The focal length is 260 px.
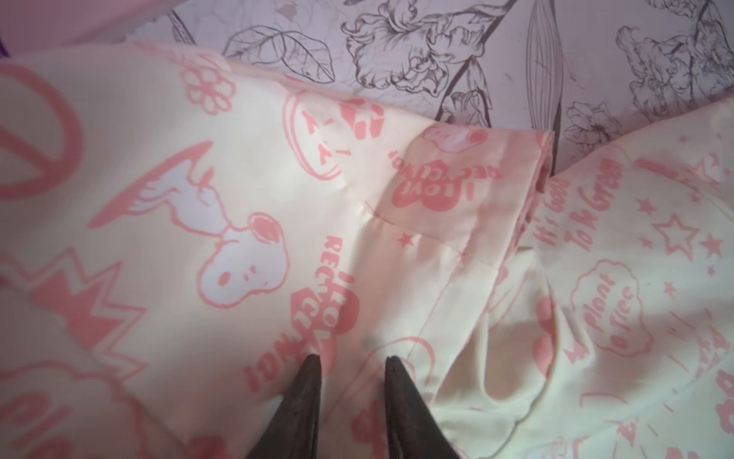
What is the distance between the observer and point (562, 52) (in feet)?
0.673

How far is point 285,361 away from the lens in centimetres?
9.3

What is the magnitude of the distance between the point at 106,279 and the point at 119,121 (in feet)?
0.144

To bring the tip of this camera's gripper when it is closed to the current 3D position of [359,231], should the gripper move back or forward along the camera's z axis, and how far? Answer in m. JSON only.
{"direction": "forward", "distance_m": 0.023}

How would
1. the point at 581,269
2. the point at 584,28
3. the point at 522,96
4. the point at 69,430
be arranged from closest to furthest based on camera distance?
the point at 69,430
the point at 581,269
the point at 522,96
the point at 584,28

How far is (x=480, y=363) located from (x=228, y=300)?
3.72 inches

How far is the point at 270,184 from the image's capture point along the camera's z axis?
0.099 m

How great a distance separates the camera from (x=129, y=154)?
0.252 feet

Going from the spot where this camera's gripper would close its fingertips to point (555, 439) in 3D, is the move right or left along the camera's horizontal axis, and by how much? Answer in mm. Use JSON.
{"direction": "right", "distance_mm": 81}

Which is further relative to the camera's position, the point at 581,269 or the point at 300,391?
the point at 581,269

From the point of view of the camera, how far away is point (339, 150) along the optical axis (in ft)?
0.392

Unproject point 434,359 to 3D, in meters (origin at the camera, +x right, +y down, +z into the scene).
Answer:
(0.028, 0.046, 0.094)

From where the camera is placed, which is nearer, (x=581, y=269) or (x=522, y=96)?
(x=581, y=269)

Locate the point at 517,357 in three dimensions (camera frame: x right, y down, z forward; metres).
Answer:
(0.064, 0.049, 0.103)

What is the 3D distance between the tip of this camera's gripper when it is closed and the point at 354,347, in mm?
8

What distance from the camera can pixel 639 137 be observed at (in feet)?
0.564

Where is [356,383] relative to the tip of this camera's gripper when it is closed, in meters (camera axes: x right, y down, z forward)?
(0.000, 0.003, -0.001)

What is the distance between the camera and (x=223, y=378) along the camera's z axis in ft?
0.277

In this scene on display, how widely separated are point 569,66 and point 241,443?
0.987 ft

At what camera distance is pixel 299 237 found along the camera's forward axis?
0.345 ft

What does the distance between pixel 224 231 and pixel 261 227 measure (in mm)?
13

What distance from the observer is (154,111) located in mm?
80

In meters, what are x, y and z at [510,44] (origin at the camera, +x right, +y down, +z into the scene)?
(0.117, -0.129, 0.195)

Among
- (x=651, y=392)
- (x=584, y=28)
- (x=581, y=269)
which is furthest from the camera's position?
(x=584, y=28)

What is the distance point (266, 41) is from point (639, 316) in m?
0.252

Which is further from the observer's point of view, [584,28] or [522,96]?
[584,28]
